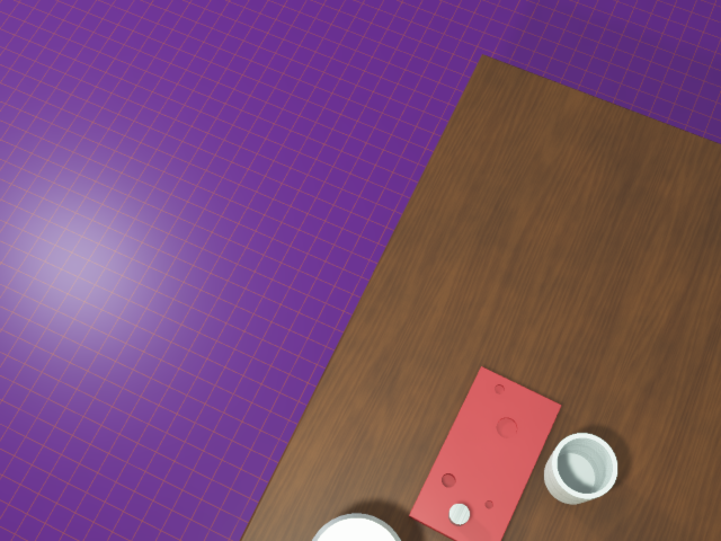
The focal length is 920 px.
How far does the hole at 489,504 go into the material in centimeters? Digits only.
0.4

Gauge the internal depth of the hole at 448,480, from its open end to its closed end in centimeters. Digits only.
0.8

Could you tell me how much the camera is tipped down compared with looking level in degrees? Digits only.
69

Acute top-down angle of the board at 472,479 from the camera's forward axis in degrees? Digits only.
31

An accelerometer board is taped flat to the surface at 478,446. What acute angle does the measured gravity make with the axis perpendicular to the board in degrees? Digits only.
0

